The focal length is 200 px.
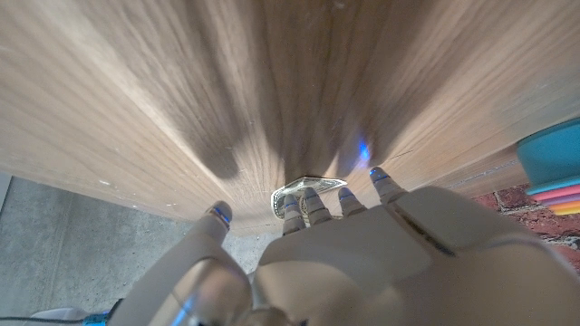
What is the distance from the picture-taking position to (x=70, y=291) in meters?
0.685

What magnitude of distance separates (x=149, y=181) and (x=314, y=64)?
0.511 ft

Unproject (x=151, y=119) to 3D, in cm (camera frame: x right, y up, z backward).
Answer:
(-6.4, 2.2, -9.6)

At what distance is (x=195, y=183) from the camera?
0.181 meters

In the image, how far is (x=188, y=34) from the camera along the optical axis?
63mm

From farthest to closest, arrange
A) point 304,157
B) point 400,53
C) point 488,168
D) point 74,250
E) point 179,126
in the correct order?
point 74,250 → point 488,168 → point 304,157 → point 179,126 → point 400,53

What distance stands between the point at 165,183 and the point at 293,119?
0.128 metres

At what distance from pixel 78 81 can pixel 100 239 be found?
93.8 cm

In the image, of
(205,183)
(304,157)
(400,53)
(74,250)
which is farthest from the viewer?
(74,250)

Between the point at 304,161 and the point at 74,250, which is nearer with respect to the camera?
the point at 304,161

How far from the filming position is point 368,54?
0.258ft

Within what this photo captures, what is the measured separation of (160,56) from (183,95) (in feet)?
0.059

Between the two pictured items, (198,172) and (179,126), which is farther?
(198,172)

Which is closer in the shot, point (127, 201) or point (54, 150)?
point (54, 150)

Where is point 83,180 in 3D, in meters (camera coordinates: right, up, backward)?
(-0.147, -0.008, -0.147)

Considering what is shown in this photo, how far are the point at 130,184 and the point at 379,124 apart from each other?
194mm

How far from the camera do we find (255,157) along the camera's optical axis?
0.147 metres

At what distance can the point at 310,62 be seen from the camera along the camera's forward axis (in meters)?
0.079

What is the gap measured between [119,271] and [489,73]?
0.990 m

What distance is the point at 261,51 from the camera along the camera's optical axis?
2.80 inches

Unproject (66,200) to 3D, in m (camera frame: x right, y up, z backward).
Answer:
(-0.842, -0.114, -0.776)

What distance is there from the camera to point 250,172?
0.573 feet

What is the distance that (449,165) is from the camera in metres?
0.237
